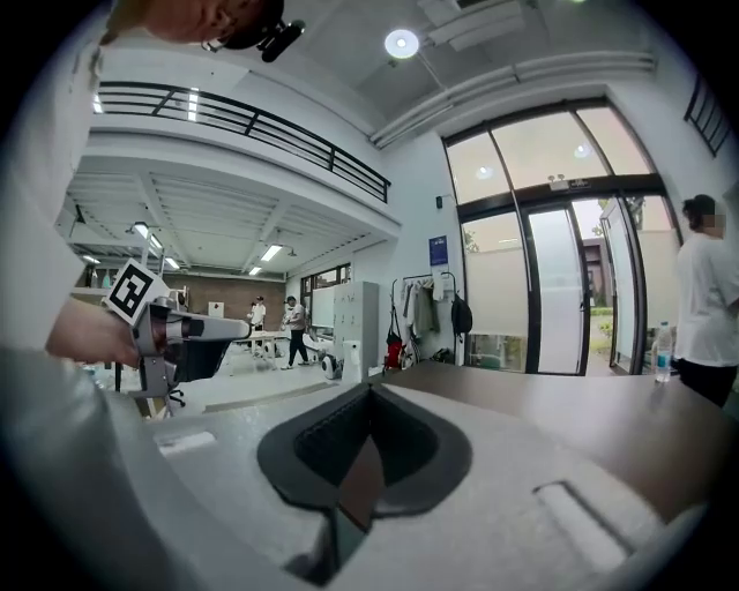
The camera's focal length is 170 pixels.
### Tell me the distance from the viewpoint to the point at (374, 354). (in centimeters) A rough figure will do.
317 centimeters, roughly.

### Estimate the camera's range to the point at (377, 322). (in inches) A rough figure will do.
128 inches from the camera.

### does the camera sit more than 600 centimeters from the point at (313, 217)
no

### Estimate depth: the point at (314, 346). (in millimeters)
4732 millimeters, roughly.

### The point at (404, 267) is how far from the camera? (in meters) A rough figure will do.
Roughly 2.92 meters.

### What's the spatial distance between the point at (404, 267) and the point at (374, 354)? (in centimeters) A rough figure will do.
169 centimeters or so.

